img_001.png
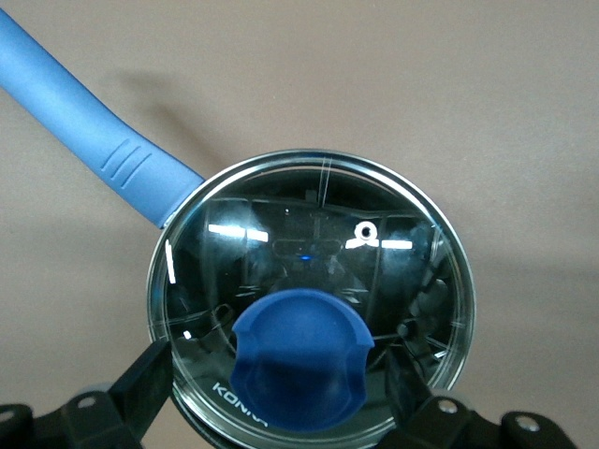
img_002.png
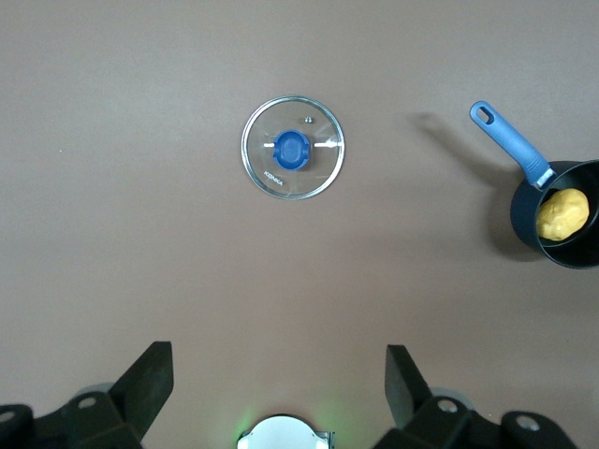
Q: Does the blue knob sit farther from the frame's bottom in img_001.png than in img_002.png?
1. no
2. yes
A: 1
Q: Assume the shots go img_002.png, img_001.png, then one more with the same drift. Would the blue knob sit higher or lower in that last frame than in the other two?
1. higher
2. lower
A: 2
